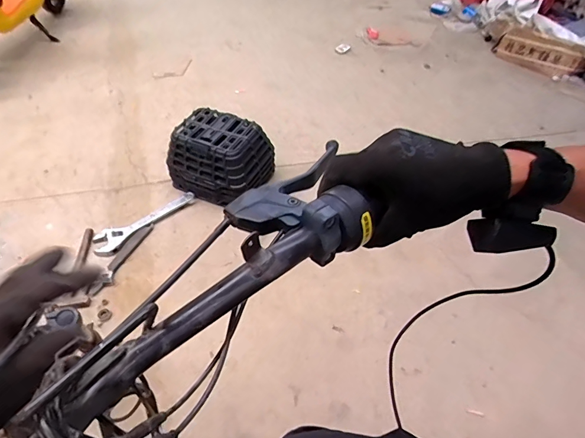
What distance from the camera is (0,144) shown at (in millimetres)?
1554

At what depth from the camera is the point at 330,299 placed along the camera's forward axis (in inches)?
41.27

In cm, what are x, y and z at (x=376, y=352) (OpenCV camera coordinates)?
(21.3, 33.9, 97.7)

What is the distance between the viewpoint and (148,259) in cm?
114.8

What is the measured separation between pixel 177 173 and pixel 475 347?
3.408 feet

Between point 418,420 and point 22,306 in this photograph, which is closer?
point 22,306

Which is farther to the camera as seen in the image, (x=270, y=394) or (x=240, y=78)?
(x=240, y=78)

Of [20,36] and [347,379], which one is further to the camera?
[20,36]

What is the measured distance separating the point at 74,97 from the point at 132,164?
0.597 meters

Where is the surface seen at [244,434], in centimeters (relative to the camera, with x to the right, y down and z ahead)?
(-10.3, 46.3, 82.3)

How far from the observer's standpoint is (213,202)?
4.377ft

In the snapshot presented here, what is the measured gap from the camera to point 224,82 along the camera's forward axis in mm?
2018

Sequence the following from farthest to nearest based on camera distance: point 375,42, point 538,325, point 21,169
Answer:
1. point 375,42
2. point 21,169
3. point 538,325

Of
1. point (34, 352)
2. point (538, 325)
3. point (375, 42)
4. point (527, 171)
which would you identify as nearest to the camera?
point (34, 352)

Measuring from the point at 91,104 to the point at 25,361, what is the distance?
1.789 m

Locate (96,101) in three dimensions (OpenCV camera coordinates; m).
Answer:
(-0.914, -0.548, 1.786)

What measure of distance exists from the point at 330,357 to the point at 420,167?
770 millimetres

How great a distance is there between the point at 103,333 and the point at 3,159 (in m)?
0.968

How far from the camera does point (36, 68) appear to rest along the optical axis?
2.124 metres

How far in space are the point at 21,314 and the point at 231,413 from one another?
687 mm

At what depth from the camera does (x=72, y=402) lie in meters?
0.236

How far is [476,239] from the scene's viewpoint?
32.7 centimetres

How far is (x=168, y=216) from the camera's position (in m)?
1.295
